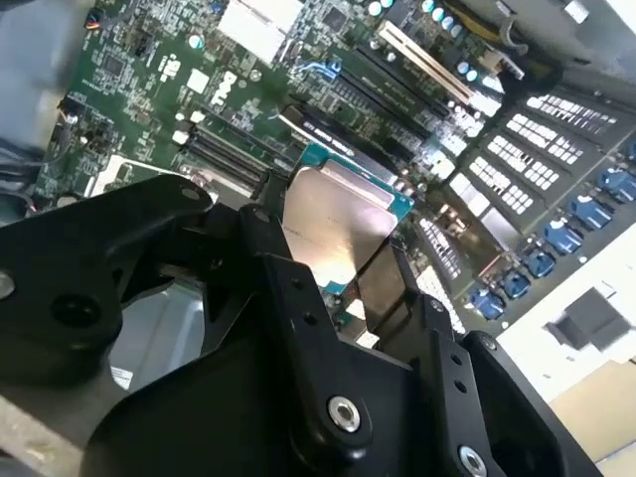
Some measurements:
The spot at [453, 200] is at a depth of 0.321 m.
The spot at [352, 87] is at a depth of 0.294 m.
The spot at [341, 361] is at a depth of 0.072 m.
The spot at [193, 373] is at a depth of 0.066 m.
